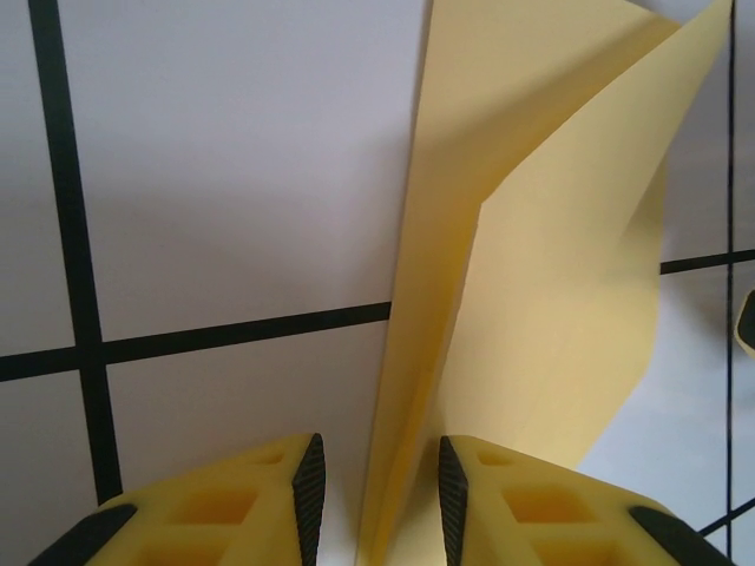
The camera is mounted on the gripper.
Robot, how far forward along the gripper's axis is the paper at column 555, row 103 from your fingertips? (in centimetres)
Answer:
Still 6.5 centimetres.
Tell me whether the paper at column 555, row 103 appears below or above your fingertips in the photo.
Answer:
In the photo, the paper at column 555, row 103 is above the fingertips.
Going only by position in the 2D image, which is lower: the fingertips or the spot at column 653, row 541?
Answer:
The spot at column 653, row 541 is lower in the 2D image.
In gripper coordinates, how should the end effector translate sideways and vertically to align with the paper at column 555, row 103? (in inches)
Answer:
Go 1.8 inches right and 2.4 inches up.
